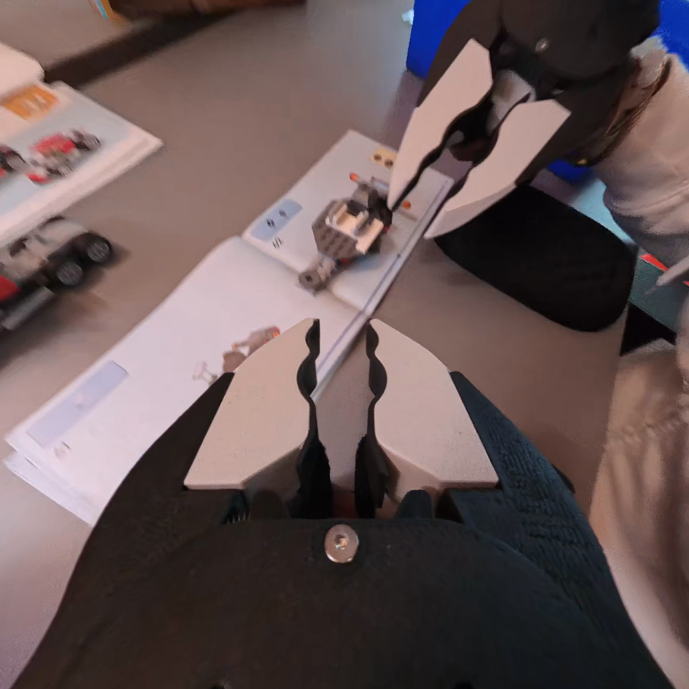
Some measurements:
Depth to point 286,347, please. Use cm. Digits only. 10.6
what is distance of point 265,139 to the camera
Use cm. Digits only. 29.3
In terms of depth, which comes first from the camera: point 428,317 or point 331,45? point 428,317
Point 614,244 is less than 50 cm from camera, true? Yes.
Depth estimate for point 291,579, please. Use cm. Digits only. 4.5
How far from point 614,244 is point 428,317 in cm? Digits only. 19.4
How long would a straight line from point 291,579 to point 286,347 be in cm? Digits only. 7.1
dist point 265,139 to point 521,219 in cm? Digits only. 26.1
